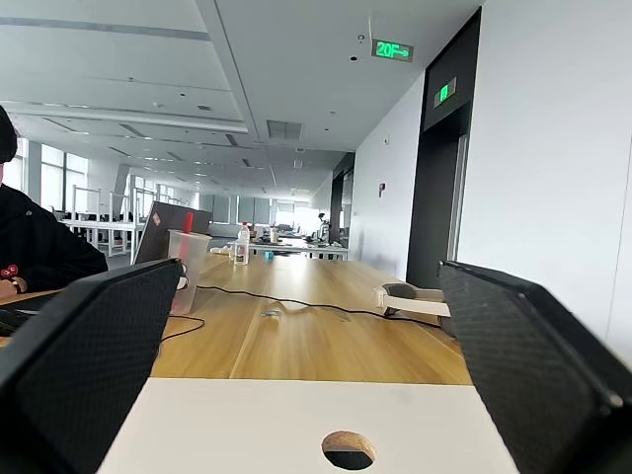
Operator: Tell me how far it is between the surface at column 342, row 459 and the wooden desk near column 297, row 345. Answer in mm. Roughly is fine. Tell me briefly.
Robot: Estimated: 243 millimeters.
Operator: Camera-wise, the surface at column 410, row 450 or the surface at column 312, row 331, which is closer? Tell me briefly.
Robot: The surface at column 410, row 450 is the nearer one.
Operator: Give the range difference of the wooden desk near column 297, row 345 relative to the surface at column 342, row 459. Answer in mm. Roughly is fine. Tell me briefly.
Robot: Around 235 millimeters, I think.
Operator: What depth would a depth sensor at the camera report for the surface at column 436, row 379 (mm)? Roughly is fine. Tell me briefly.
Robot: 414 millimeters or so.
Operator: Can you tell how far the surface at column 355, row 366 is from the camera (mm)? Roughly is fine. Tell me briefly.
Robot: It's 437 millimeters away.
